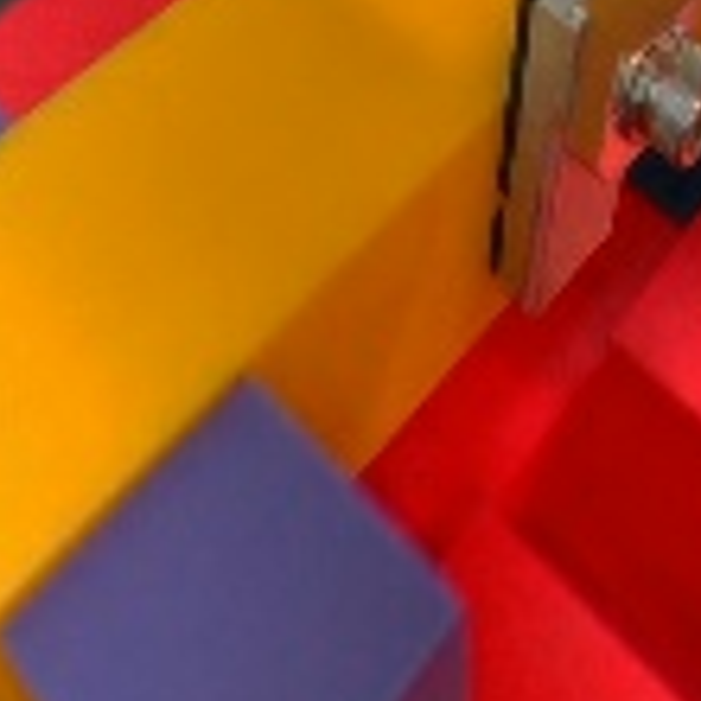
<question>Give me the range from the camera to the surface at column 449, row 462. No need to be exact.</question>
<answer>~18 centimeters.</answer>
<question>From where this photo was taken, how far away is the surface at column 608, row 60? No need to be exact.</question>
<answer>~10 centimeters.</answer>
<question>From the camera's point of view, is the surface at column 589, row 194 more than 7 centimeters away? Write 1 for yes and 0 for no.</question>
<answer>1</answer>
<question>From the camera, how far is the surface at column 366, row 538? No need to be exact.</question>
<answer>~9 centimeters.</answer>
